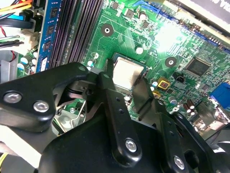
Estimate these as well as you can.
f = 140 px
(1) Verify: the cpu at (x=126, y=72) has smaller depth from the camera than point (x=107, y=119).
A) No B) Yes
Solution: A
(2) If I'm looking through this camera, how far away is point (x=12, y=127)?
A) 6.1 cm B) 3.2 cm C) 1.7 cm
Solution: A
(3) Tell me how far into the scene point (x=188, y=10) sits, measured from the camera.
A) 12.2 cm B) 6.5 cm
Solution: B
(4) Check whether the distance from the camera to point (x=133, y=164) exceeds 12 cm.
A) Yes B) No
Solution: B
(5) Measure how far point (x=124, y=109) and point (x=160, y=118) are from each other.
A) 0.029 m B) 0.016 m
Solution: A
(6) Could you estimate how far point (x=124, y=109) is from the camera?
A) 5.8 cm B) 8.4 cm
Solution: B
